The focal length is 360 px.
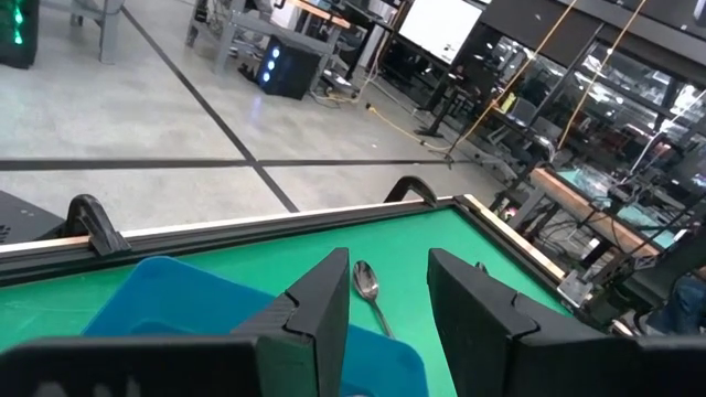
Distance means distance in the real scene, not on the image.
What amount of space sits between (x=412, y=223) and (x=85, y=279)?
51.5cm

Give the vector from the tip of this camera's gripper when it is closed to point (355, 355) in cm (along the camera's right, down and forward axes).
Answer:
(-1.1, 12.9, 23.4)

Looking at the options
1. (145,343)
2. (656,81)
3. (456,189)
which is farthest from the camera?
(656,81)

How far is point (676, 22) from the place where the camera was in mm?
3661

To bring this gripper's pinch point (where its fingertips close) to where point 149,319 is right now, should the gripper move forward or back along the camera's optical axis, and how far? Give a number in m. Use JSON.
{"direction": "forward", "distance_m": 0.185}

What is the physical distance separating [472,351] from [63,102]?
2334mm

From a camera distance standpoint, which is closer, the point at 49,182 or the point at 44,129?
the point at 49,182

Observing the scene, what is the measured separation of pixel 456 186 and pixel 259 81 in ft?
6.865

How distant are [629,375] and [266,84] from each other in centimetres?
338.7

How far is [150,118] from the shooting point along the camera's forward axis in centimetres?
202.8

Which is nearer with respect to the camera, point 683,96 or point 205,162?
point 205,162

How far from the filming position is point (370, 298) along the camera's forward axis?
457mm

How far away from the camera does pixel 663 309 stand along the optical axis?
0.659 m

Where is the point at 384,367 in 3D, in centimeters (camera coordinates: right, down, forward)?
(2.7, 15.9, 34.3)

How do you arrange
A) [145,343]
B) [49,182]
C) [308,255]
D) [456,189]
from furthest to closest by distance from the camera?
[456,189], [49,182], [308,255], [145,343]

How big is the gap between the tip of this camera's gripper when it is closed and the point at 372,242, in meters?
0.464

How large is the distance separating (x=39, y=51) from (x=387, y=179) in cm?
236.3

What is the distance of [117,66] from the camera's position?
2.317m

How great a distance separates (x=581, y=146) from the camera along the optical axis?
393.7cm

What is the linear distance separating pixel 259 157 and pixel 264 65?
50.87 inches

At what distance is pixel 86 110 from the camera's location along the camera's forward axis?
181.3cm

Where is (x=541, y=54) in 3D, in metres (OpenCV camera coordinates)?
(2.225, -1.780, 4.279)

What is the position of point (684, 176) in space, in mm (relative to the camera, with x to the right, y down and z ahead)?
(2343, -179, 2528)

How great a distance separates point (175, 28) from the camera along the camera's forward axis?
3383 millimetres

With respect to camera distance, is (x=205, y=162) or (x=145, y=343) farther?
(x=205, y=162)

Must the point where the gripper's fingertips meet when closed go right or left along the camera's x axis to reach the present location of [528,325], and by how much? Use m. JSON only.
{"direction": "right", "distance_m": 0.019}

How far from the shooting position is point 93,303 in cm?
29.5
